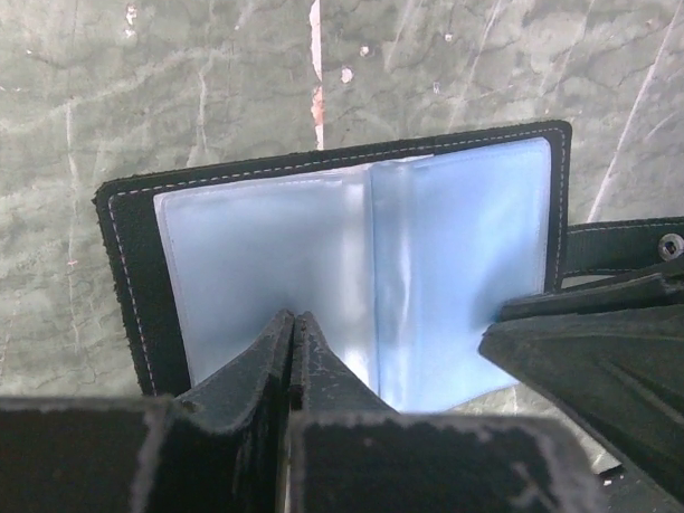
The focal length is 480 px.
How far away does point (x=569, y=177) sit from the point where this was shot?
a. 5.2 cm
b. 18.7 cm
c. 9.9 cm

b

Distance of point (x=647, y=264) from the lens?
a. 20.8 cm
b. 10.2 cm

a

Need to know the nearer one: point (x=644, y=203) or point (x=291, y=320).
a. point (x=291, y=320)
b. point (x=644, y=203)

a

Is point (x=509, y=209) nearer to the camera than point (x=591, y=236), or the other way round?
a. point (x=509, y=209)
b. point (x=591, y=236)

a

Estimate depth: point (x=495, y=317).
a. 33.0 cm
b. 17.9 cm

b

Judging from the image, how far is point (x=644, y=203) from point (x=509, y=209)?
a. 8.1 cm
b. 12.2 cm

a

